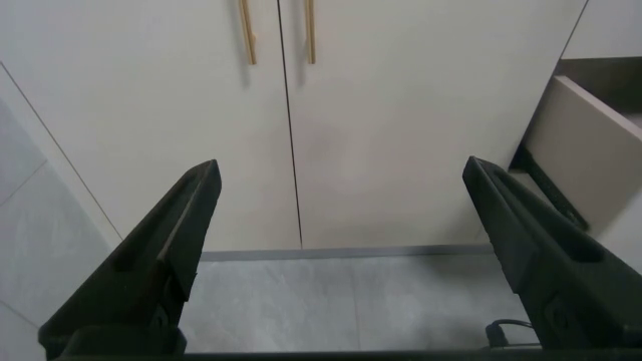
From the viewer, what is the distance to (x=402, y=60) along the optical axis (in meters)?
0.465

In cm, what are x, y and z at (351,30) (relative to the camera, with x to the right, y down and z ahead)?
(4.8, -20.8, 43.6)

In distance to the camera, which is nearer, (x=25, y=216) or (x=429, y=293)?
(x=25, y=216)

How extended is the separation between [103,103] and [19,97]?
125 millimetres

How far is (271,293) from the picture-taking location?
31.52 inches

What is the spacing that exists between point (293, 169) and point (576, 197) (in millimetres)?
452

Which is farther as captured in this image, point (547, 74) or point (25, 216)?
point (25, 216)

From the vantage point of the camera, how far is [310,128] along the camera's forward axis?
1.777 feet

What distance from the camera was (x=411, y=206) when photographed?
66.9 cm

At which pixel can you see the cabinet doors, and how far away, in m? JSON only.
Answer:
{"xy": [296, 119], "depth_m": 0.529}

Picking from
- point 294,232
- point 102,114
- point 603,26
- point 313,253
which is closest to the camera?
point 603,26

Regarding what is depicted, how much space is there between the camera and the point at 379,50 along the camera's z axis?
17.89 inches

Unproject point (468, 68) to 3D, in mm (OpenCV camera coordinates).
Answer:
(224, -171, 473)

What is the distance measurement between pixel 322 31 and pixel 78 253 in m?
0.630

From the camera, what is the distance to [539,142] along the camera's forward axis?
0.549 m

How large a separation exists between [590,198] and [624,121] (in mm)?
110

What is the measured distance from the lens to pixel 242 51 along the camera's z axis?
0.453 meters

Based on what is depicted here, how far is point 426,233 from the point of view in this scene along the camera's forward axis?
2.392 feet
